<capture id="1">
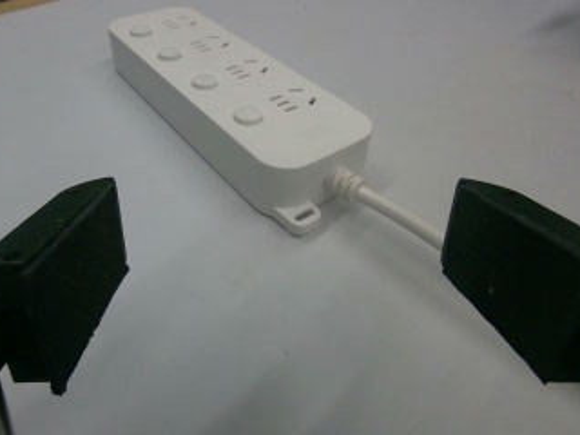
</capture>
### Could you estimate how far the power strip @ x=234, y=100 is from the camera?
I'd estimate 8.1 in.

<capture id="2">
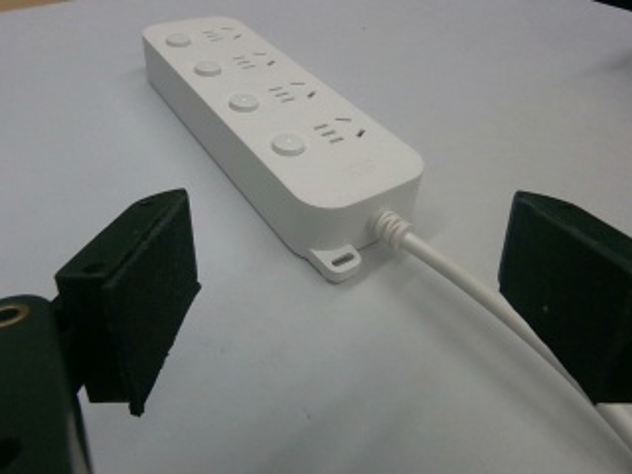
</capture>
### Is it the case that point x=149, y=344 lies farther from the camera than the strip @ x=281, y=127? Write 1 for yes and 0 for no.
0

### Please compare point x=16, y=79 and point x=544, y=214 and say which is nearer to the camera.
I'd say point x=544, y=214.

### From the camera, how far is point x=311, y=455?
It's 5.3 in away.

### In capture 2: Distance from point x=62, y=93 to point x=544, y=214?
Looks like 11.4 in.

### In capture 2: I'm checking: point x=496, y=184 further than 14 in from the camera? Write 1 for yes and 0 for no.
0

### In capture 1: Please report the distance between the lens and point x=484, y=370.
It's about 5.9 in away.

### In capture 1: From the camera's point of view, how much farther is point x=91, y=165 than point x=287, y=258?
1.3 in behind.

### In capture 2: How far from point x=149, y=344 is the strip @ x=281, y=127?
approx 5.7 in

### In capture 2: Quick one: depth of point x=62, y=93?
Looks like 10.7 in.

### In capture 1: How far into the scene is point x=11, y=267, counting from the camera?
Around 2.4 in.

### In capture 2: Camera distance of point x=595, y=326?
Depth: 3.1 in.

